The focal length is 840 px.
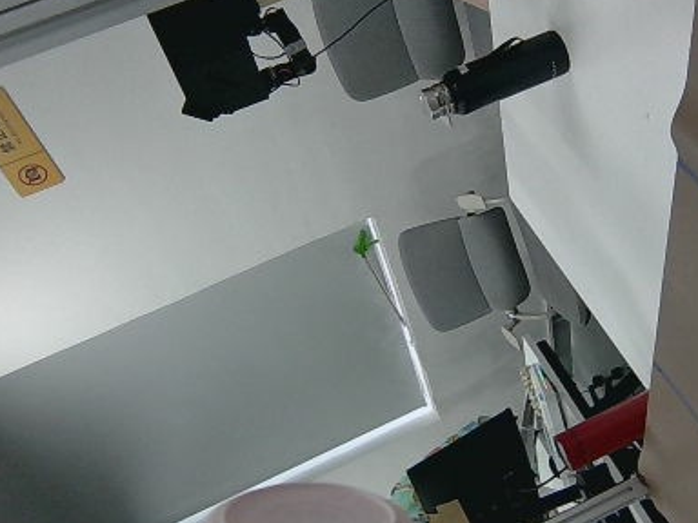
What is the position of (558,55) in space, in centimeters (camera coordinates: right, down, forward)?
(31.2, -30.8, 122.5)

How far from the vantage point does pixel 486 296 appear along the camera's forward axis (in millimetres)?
3197

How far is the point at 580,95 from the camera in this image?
124.2 cm

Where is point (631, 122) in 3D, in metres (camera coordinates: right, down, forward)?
(0.386, -0.191, 1.117)

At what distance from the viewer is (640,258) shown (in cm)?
127.6

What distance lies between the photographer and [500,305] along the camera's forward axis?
3168 mm

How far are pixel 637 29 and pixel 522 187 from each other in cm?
74.4

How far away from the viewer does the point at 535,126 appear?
58.89 inches

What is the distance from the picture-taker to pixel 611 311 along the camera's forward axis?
59.04 inches

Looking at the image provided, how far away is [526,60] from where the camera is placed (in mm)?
1218

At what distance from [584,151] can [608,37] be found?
26.9cm

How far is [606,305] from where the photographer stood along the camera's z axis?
59.80 inches

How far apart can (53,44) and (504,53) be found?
85.3 centimetres

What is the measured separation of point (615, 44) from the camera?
1066 millimetres

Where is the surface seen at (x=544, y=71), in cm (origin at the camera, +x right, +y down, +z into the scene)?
(29.2, -28.5, 123.2)

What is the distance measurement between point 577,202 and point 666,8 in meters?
0.57

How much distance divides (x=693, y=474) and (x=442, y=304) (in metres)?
2.04
